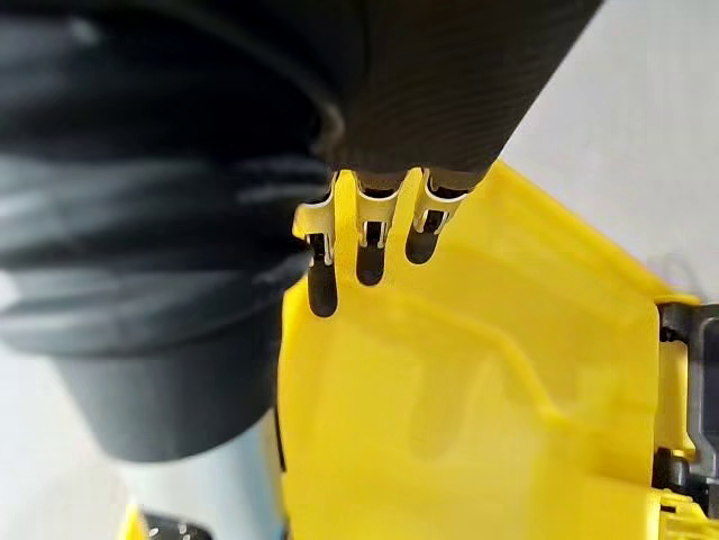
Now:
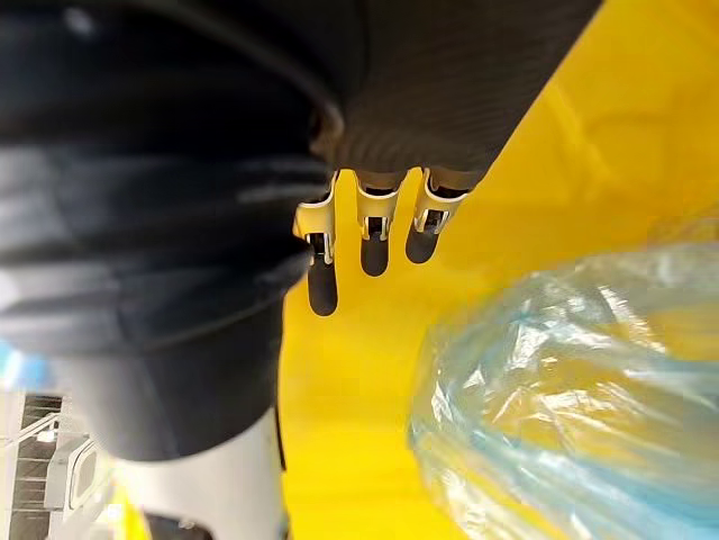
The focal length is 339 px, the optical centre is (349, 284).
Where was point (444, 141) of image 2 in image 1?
on the gripper
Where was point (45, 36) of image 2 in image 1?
on the gripper
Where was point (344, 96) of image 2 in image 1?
on the gripper
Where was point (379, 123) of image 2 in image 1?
on the gripper
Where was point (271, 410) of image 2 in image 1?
on the gripper
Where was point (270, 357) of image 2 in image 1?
on the gripper
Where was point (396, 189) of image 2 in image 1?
on the gripper
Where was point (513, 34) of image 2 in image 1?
on the gripper
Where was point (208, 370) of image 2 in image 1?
on the gripper
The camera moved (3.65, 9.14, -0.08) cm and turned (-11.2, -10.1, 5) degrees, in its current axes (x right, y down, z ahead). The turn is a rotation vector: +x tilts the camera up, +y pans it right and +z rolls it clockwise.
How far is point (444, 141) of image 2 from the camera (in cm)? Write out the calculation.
In image 1: it moves with the camera, so can't triangulate
Estimated depth ≈ 7.5 cm
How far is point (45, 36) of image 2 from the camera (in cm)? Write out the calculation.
In image 1: it moves with the camera, so can't triangulate
Estimated depth ≈ 3.3 cm
